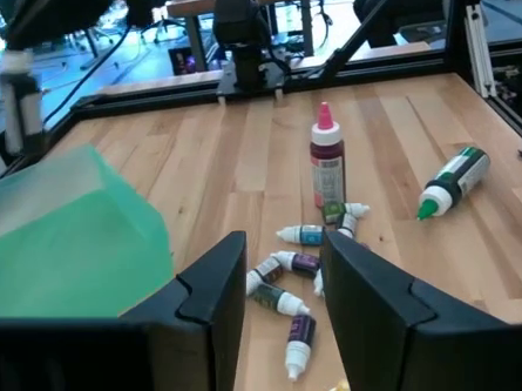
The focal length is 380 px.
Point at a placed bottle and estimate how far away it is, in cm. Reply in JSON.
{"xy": [463, 172], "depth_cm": 38.1}
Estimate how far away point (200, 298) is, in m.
0.07
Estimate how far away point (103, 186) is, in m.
0.53
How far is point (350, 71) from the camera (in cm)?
69.8
